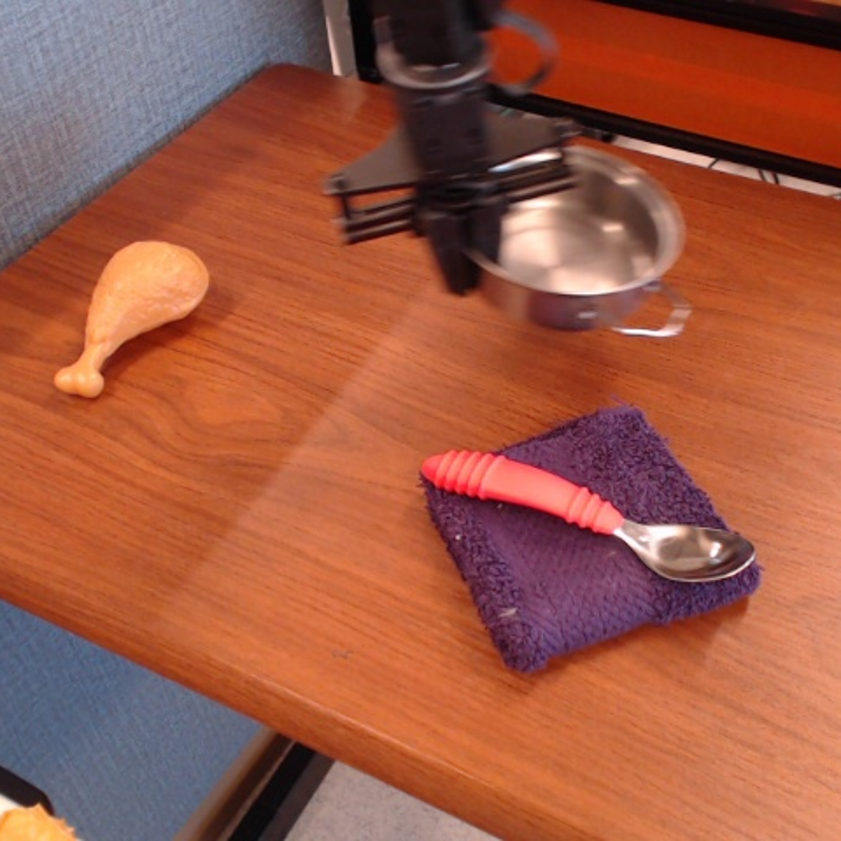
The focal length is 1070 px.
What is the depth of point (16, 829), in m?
0.244
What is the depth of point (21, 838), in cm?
24.3
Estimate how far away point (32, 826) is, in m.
0.245
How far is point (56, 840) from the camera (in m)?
0.242
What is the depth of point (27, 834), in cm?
24.3
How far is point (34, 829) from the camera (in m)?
0.244
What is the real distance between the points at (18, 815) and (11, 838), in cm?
0.5
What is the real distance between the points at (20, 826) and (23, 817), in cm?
0.2
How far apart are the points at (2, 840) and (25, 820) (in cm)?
0.6
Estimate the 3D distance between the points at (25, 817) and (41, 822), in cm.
0.4
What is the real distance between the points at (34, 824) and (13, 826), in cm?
0.5
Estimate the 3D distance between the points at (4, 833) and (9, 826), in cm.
0.2
